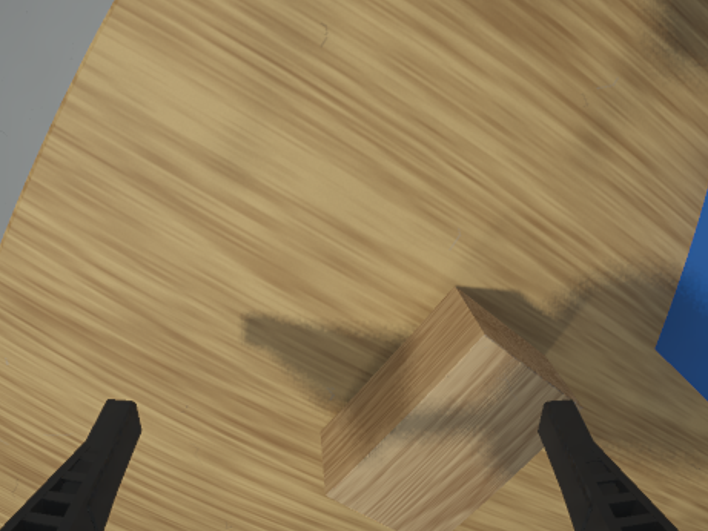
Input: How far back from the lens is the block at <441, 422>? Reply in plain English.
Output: Depth: 191 millimetres.
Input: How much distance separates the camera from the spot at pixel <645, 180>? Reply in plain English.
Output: Roughly 208 millimetres from the viewpoint.
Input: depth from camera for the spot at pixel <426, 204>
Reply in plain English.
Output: Somewhere near 204 millimetres.
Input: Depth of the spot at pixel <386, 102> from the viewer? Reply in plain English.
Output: The spot at pixel <386, 102> sits about 190 millimetres away.
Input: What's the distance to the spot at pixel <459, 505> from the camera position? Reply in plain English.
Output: Looks like 206 millimetres.
